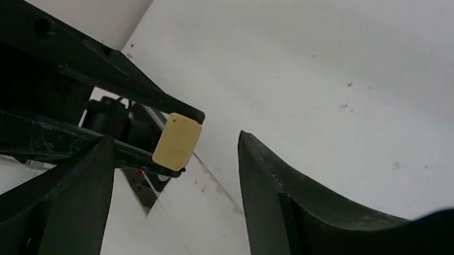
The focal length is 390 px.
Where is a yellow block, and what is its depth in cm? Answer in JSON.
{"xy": [176, 140], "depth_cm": 16.3}
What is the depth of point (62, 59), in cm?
16.8
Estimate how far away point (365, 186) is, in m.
0.396
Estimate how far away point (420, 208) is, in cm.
35.4
